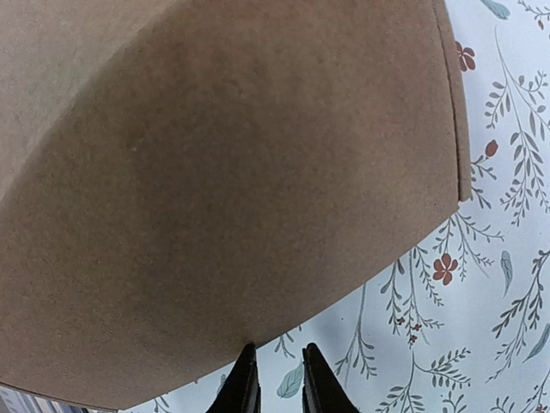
Judging by eye, point (x=437, y=388) is 4.8 inches from the camera.
Relative to the camera, point (x=440, y=393) sits at a depth of 4.8 inches.
Measured point to point, point (x=441, y=237) and point (x=466, y=312) are 1.7 inches apart.
